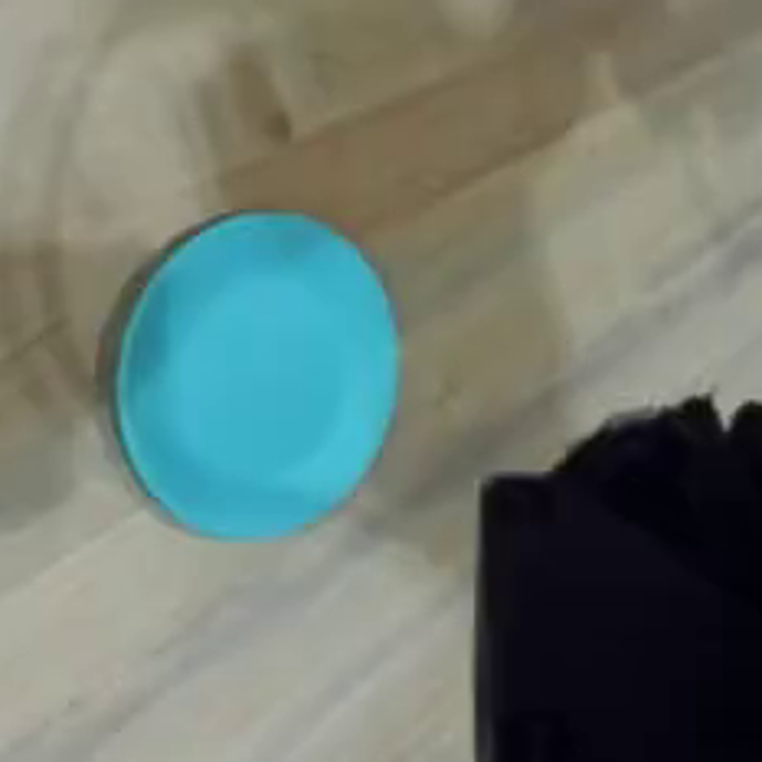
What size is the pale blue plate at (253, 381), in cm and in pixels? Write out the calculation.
Real size: about 11.3 cm
Opposite edges: (256, 214), (256, 537)
Apparent size = 537 - 214 = 323 px
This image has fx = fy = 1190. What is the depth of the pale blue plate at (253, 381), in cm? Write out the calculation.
Distance from the camera = focal length * real size / apparent size = 1190 * 11.3 / 323 = 41.6 cm
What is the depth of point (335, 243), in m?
0.43
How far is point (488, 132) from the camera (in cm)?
49.1
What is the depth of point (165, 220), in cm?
39.6
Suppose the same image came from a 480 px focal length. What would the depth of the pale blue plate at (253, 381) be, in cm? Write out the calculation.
Distance from the camera = focal length * real size / apparent size = 480 * 11.3 / 323 = 16.8 cm
